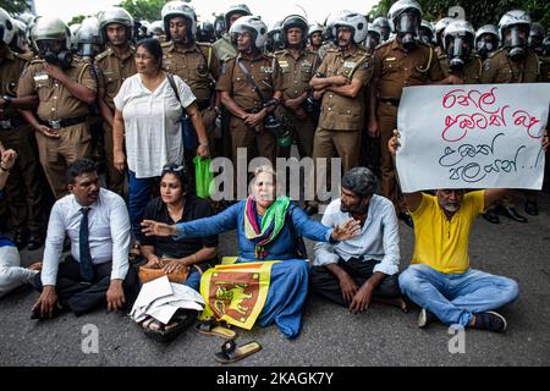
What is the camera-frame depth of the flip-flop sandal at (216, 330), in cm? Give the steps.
Edges: (197, 324), (237, 334)
True size parallel to the image plane ≈ 28.9 cm
Apparent size = √((237 - 197)² + (334 - 324)²) = 41 px
Focal length ≈ 430 px
Distance from the camera = focal length × true size / apparent size = 430 × 28.9 / 41 = 303.1 cm
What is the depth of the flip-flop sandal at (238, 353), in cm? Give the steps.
Edges: (216, 360), (258, 342)
True size parallel to the image plane ≈ 29.0 cm
Apparent size = √((258 - 216)² + (360 - 342)²) = 46 px
Distance from the camera = focal length × true size / apparent size = 430 × 29.0 / 46 = 271.1 cm
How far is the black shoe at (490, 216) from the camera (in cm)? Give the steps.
Edges: (482, 216), (499, 216)
True size parallel to the image plane ≈ 20.3 cm
Apparent size = 499 - 482 = 17 px
Distance from the camera = focal length × true size / apparent size = 430 × 20.3 / 17 = 513.5 cm
